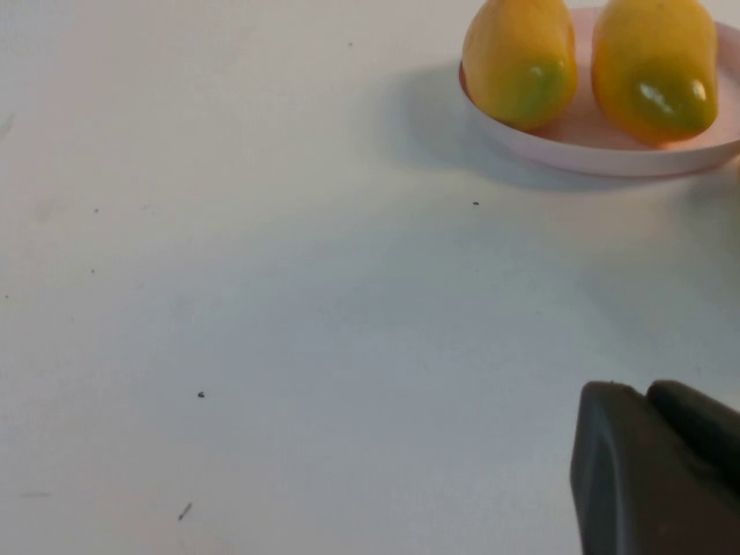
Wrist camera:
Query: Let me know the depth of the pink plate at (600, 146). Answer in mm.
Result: Maybe 384 mm.
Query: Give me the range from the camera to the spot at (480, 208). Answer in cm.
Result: 36.1 cm.
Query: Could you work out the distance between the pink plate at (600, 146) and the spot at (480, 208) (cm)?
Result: Looks like 8.1 cm.
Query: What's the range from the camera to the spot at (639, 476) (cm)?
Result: 7.7 cm, roughly.
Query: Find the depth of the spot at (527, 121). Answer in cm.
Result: 37.3 cm or so.
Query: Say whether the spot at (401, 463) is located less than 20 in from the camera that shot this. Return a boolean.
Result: True
